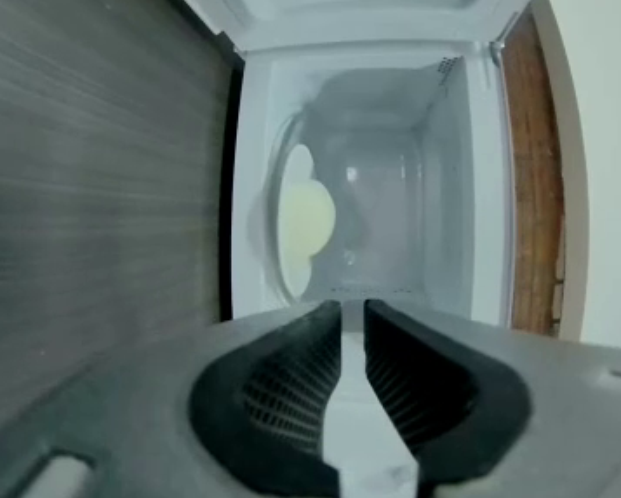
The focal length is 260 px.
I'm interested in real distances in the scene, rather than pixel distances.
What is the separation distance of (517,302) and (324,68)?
2.536ft

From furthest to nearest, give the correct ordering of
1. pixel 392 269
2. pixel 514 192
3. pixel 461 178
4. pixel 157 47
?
pixel 392 269, pixel 461 178, pixel 514 192, pixel 157 47

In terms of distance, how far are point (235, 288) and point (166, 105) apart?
0.499 feet

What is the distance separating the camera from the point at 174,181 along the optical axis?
0.17 metres

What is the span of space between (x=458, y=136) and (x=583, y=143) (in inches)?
22.69

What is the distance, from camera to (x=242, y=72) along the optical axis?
217mm

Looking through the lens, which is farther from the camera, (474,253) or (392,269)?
(392,269)

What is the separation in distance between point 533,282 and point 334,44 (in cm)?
78.5

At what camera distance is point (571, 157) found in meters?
0.45

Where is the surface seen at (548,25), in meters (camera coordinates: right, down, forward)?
(0.667, -0.594, 0.368)

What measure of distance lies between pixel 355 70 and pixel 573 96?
2.167ft

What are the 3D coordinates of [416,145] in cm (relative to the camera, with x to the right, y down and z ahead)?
(19.3, -18.5, 42.6)

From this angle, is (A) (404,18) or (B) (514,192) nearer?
(A) (404,18)

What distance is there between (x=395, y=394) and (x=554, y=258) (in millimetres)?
794

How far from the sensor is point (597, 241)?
0.43m

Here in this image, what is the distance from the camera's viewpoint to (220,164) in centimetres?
21.9

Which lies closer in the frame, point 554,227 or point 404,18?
point 404,18

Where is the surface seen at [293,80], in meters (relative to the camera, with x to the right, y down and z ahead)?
(-0.023, -0.168, 0.232)

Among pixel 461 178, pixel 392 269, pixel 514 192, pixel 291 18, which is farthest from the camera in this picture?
pixel 392 269

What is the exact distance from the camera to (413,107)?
31.7 centimetres

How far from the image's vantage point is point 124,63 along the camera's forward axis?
0.11m

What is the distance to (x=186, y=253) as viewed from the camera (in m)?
0.19

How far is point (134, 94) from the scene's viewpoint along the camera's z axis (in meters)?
0.12
